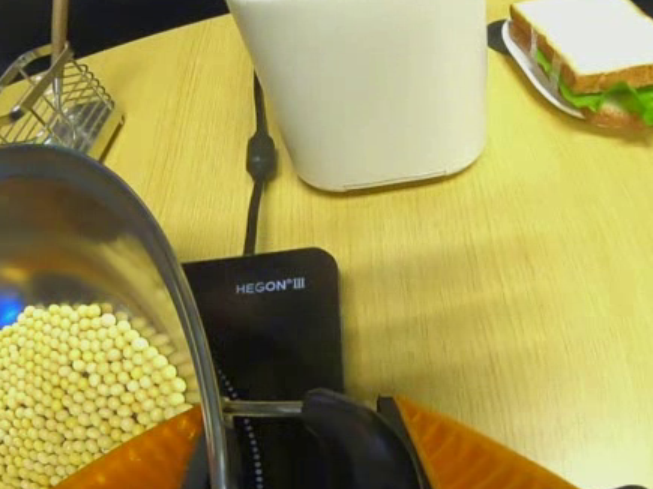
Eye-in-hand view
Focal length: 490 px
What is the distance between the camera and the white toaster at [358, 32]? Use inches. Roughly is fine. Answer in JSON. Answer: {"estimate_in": 7}
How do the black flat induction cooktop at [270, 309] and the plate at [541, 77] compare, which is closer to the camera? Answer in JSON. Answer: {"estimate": "black flat induction cooktop"}
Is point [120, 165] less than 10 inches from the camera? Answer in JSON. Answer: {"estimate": false}
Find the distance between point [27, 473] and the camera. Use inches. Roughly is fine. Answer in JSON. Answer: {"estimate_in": 6}
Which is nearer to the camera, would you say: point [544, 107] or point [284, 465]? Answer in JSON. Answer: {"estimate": "point [284, 465]"}
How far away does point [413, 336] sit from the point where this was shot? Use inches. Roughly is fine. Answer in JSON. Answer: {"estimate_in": 9}
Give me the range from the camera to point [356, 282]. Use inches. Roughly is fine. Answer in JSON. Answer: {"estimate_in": 10}
